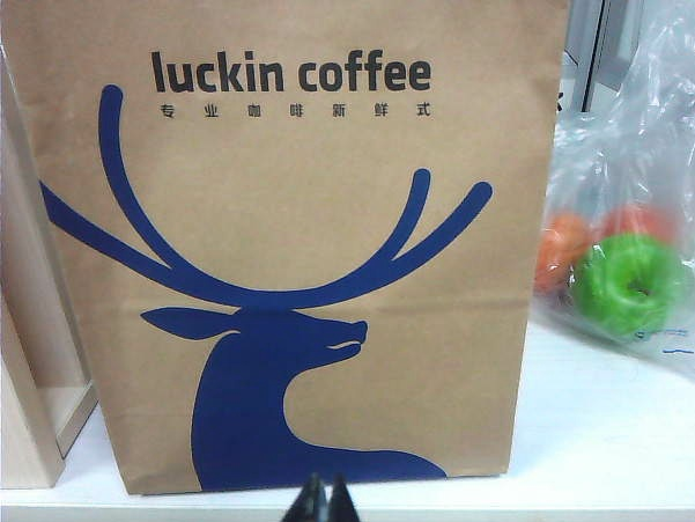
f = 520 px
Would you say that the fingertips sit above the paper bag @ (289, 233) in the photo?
no

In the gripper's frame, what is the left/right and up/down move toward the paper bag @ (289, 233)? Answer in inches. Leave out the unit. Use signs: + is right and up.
[-1.2, -0.8]

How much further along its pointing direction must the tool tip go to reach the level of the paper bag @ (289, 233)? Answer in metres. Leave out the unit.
0.139

